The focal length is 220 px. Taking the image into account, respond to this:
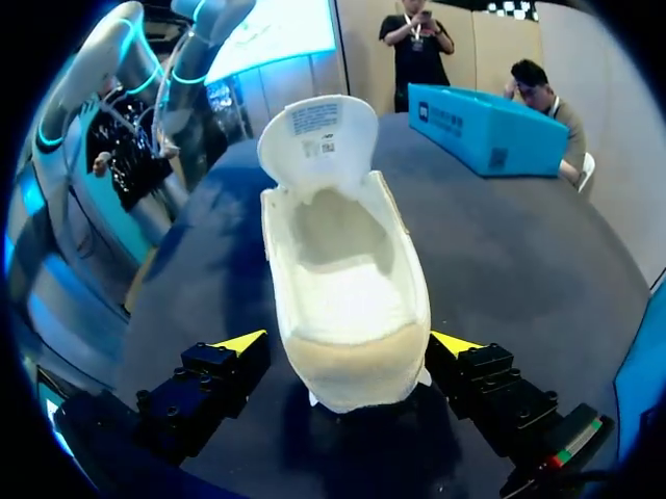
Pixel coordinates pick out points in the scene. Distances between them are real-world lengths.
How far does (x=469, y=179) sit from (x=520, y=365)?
316mm

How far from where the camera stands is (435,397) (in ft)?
0.445

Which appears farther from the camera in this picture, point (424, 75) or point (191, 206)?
point (424, 75)

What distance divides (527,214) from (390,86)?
1837 millimetres

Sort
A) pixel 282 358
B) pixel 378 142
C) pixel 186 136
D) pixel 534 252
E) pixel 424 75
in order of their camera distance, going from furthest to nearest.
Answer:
pixel 186 136, pixel 424 75, pixel 378 142, pixel 534 252, pixel 282 358

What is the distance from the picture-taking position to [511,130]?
0.262m

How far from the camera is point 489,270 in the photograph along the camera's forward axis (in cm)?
20.5

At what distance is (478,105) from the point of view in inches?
10.40

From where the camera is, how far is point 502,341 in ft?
0.500

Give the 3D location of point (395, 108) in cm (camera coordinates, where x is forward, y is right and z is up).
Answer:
(152.4, 40.7, 124.9)

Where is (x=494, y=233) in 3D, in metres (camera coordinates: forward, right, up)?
(0.240, 0.192, 0.029)

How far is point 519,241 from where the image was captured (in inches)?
8.85

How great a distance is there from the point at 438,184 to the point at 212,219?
0.403 m

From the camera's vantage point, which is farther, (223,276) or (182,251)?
(182,251)

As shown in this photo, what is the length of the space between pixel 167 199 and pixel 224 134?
119.3 centimetres

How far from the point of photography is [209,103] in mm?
1373

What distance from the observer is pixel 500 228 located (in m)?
0.246
